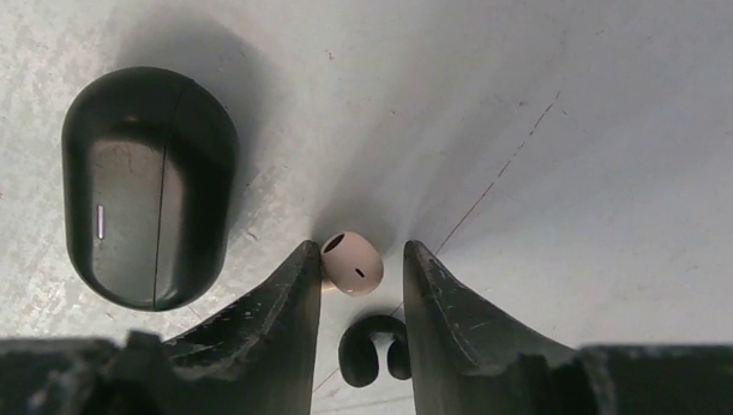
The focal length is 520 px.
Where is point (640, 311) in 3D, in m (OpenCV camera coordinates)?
(0.087, 0.033, 0.165)

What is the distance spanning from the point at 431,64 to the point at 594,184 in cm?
5.6

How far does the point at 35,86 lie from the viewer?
0.123m

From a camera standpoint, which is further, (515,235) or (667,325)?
(667,325)

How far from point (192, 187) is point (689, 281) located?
0.145 meters

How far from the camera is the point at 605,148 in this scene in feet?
0.431

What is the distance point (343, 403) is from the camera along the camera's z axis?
0.633 feet

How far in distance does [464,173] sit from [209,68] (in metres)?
0.069

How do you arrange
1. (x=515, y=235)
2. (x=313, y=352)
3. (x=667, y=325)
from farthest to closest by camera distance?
1. (x=667, y=325)
2. (x=515, y=235)
3. (x=313, y=352)

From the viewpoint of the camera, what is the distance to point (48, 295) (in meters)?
0.164

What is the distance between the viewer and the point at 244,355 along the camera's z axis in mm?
71

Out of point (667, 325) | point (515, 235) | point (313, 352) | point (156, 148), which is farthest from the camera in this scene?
point (667, 325)

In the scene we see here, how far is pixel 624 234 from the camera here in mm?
147

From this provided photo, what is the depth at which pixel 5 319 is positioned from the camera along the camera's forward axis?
17.1 cm

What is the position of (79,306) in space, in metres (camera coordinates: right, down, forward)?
(-0.093, 0.032, 0.166)

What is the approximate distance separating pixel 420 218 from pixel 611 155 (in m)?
0.052

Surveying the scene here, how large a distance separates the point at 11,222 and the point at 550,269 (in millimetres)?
158

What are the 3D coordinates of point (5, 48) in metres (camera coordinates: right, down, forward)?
(-0.085, -0.037, 0.118)

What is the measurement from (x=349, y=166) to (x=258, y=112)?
0.027m

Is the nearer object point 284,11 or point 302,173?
point 284,11

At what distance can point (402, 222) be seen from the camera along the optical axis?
14.5 cm

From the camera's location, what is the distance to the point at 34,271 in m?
0.158
